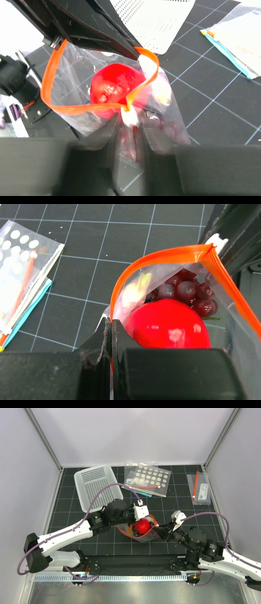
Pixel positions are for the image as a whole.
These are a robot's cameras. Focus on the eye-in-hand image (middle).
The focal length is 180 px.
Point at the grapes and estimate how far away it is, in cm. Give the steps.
Position in the image: (188, 291)
Edges: (186, 281), (186, 302)
Apparent size = 302 - 281 = 21 px
Physical size ≈ 1.9 cm
Distance = focal length · physical size / apparent size = 180 · 1.9 / 21 = 16.3 cm
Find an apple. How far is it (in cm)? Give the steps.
Position in the image: (167, 322)
Edges: (126, 323), (204, 323)
Apparent size = 204 - 126 = 78 px
Physical size ≈ 6.2 cm
Distance = focal length · physical size / apparent size = 180 · 6.2 / 78 = 14.3 cm
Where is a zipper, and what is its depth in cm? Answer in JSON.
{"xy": [151, 259], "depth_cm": 12.8}
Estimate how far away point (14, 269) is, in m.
0.496
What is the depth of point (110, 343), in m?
0.096
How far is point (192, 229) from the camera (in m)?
0.387
